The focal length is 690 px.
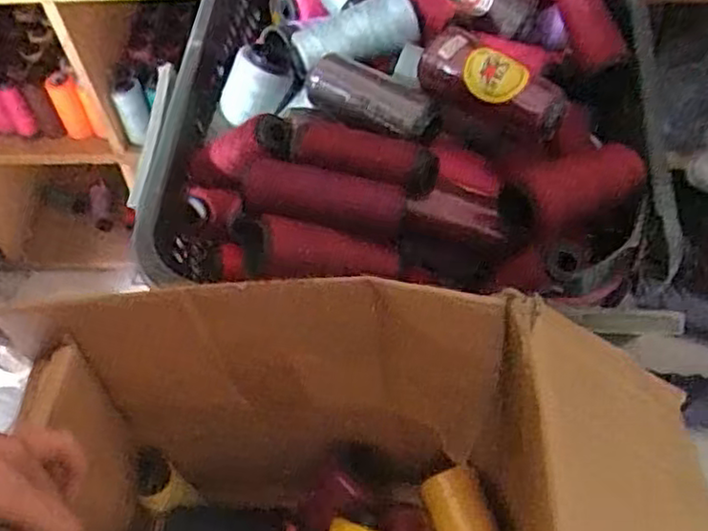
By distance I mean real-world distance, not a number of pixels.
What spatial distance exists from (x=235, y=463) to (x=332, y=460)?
0.276 ft

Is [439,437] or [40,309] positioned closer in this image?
[40,309]

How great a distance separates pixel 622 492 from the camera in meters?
0.417

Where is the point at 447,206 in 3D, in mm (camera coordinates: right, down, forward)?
(71, -44, 524)

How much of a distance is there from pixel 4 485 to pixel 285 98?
396 mm

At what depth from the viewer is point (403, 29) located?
57.5cm

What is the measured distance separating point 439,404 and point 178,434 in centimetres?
22.0

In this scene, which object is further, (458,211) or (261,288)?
(458,211)

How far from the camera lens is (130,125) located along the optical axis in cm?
114.1

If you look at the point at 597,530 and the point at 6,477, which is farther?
the point at 597,530

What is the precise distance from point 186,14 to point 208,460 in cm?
76.8

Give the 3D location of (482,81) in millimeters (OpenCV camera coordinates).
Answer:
(92, -132, 499)

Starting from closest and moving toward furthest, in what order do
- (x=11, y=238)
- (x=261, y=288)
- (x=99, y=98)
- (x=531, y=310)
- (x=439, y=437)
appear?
(x=531, y=310) → (x=261, y=288) → (x=439, y=437) → (x=99, y=98) → (x=11, y=238)

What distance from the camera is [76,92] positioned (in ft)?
3.691

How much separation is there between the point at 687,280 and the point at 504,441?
0.964 meters

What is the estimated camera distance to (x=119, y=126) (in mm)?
1152

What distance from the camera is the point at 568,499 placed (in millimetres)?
413

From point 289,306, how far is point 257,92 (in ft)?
0.900

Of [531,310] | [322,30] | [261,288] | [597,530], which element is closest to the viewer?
[531,310]

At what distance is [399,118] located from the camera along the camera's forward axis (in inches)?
20.68

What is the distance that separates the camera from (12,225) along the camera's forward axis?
4.665ft

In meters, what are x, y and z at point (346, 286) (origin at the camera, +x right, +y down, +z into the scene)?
(-0.004, 0.012, 0.376)

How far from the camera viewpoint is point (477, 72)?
0.498 metres
